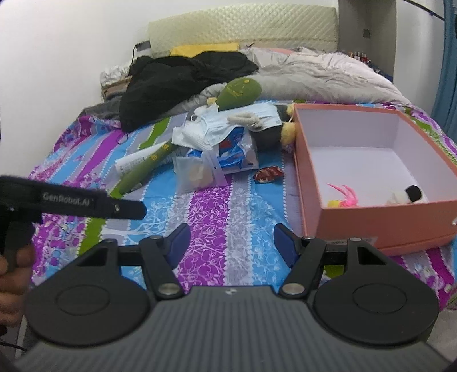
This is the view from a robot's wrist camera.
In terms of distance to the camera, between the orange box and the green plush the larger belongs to the green plush.
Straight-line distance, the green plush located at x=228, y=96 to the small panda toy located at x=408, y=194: 0.455 meters.
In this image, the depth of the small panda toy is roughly 0.278 meters.
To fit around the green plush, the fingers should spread 0.118 meters.
